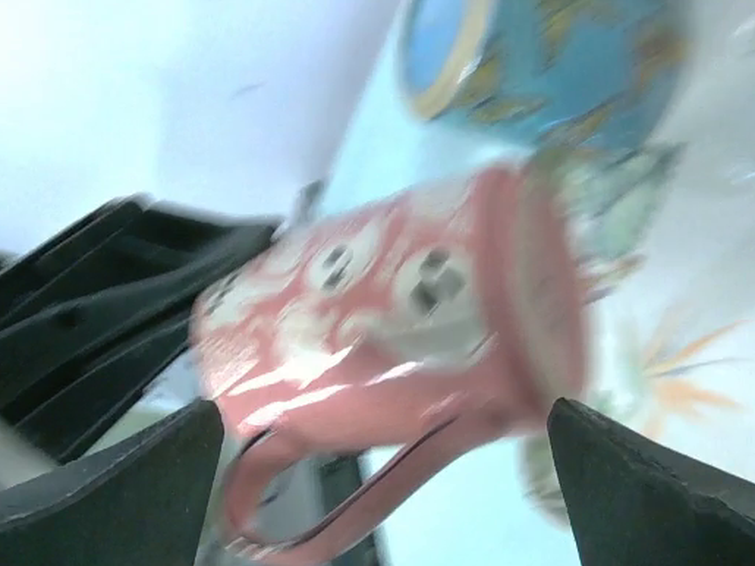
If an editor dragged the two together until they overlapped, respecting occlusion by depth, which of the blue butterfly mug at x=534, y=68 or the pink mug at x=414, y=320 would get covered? the blue butterfly mug
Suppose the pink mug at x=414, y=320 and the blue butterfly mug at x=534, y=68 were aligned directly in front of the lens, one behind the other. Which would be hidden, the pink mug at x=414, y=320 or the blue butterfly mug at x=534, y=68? the blue butterfly mug
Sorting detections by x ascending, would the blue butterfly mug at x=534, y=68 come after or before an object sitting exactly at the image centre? after
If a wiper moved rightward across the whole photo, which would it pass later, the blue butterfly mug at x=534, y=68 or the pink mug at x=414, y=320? the blue butterfly mug
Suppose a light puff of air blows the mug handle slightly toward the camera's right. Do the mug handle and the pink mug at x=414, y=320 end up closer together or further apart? closer together
